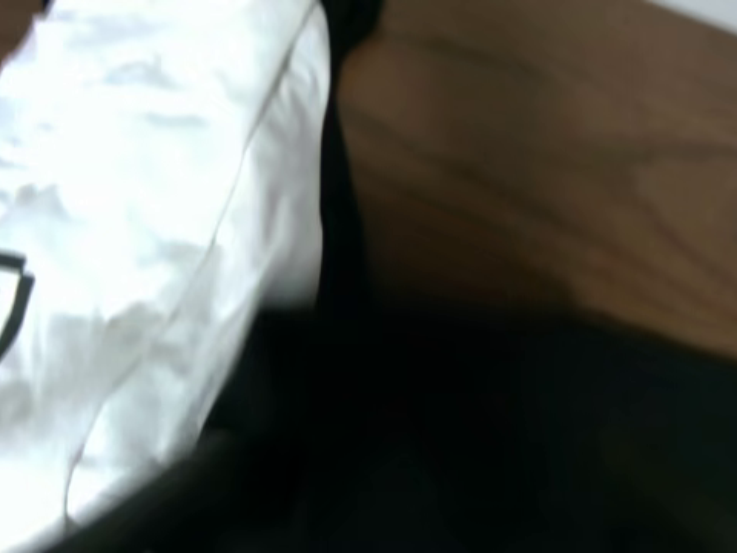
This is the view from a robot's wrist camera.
Query: Where do I need to move, side to side and up and down, to be pointing at the white T-shirt near 118,225 in mm? A rough figure will do. Number only. Positive means right and down.
Result: (-113, -5)
Query: How far does the white T-shirt near 118,225 lie from the point of view of this shot in mm? A rough figure will do. Number only.
Result: 194
